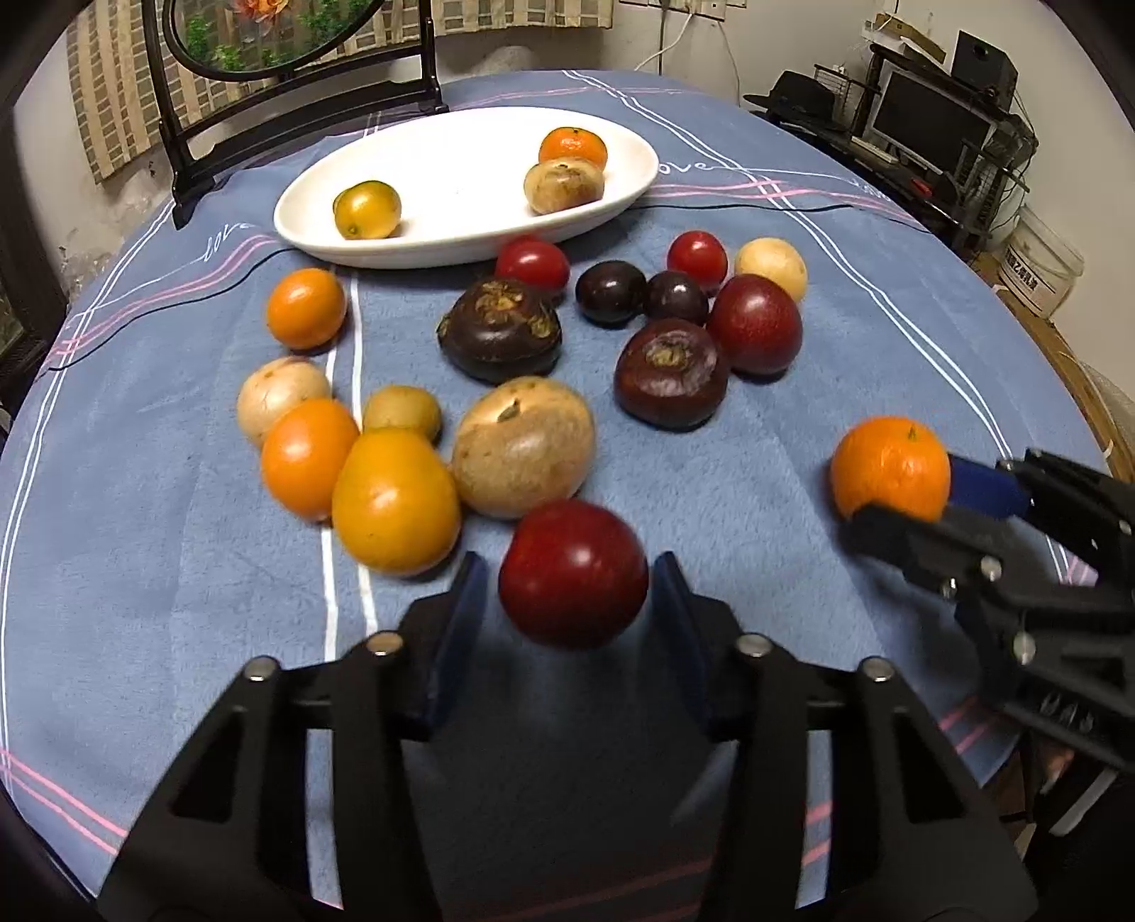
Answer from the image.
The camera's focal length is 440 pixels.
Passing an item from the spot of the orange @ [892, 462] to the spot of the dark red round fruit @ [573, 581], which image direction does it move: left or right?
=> left
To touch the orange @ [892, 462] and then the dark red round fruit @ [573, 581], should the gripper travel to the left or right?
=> left
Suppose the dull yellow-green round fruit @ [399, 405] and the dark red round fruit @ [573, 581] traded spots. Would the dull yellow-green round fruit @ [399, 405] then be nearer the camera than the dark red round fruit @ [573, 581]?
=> yes
